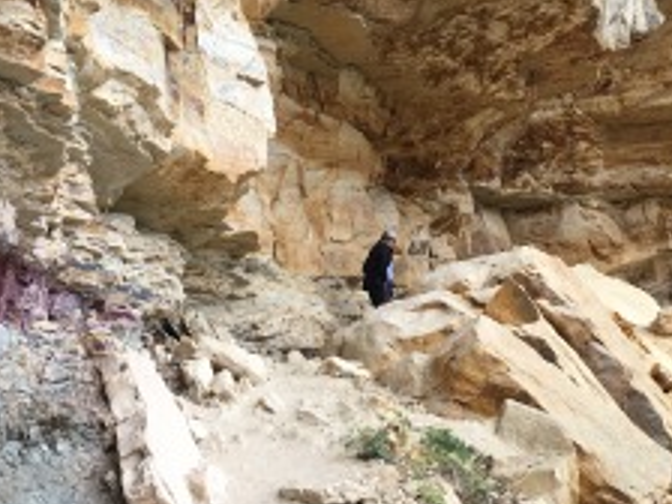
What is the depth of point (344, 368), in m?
6.945
